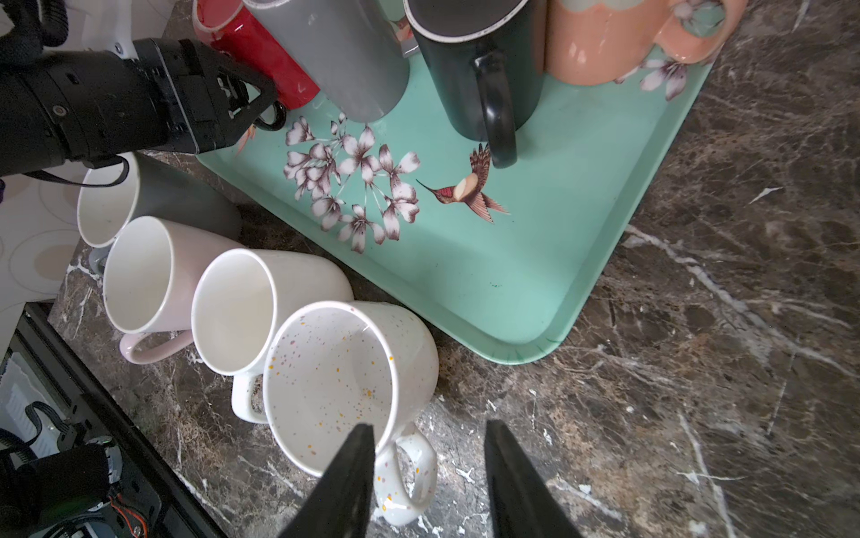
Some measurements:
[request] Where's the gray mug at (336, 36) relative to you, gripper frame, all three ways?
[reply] I'd say 2.4 inches left, 5.0 inches up and 7.4 inches forward.
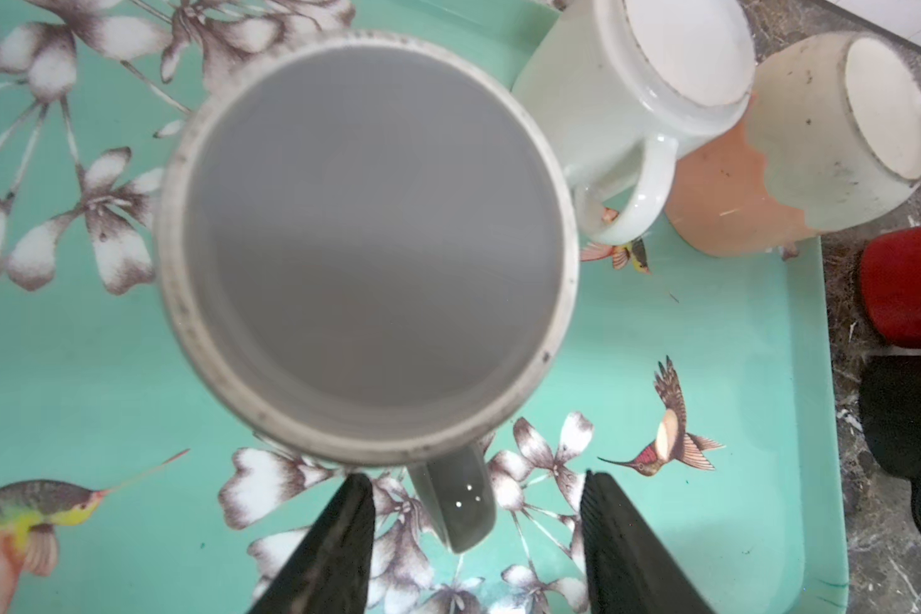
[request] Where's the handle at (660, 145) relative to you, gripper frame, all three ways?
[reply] I'd say 2.9 inches right, 2.0 inches up and 4.1 inches forward.
